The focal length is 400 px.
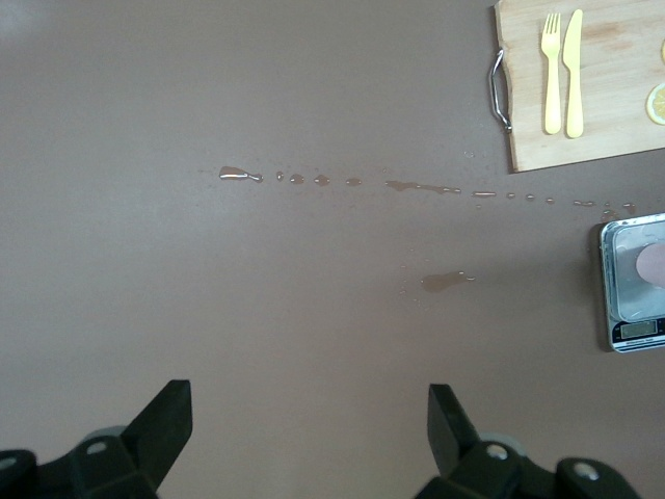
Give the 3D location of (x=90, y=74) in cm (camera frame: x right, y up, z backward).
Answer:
(-34.9, 25.6, -56.9)

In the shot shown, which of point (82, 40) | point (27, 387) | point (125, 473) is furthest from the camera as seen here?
point (27, 387)

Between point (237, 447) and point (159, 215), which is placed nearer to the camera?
point (159, 215)

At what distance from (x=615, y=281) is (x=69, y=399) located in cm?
85.2

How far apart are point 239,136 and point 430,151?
0.917ft

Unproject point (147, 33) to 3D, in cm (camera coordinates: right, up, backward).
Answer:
(-26.7, 31.1, -56.3)

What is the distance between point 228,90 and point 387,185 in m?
0.27

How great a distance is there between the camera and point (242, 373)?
0.63 m

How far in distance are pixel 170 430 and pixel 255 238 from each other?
0.48 meters

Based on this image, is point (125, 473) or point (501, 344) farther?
point (501, 344)

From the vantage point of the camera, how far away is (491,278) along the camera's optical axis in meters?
0.61

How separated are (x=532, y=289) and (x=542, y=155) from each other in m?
0.20

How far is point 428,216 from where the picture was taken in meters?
0.60

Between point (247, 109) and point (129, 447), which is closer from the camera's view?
point (129, 447)

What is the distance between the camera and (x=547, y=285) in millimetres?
617

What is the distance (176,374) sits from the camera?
626mm

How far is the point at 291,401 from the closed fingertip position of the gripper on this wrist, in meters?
0.50

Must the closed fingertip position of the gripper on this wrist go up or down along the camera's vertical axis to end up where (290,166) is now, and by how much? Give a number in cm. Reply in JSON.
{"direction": "up", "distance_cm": 19.0}

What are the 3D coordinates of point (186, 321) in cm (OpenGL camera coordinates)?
(-22.9, -10.4, -61.6)

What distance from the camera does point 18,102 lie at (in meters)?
0.57

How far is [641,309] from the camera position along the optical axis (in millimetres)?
587

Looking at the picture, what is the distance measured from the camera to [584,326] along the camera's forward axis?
2.052ft

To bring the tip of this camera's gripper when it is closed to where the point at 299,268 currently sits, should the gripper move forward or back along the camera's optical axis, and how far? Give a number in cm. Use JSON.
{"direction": "forward", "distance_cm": 44.5}

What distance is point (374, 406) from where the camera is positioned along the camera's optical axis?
63.8 centimetres

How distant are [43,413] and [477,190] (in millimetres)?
756

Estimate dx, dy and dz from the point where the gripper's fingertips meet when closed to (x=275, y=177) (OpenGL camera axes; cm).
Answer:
(-7.8, 17.5, -42.7)

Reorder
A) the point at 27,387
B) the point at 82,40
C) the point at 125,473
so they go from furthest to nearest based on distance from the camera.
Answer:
the point at 27,387
the point at 82,40
the point at 125,473
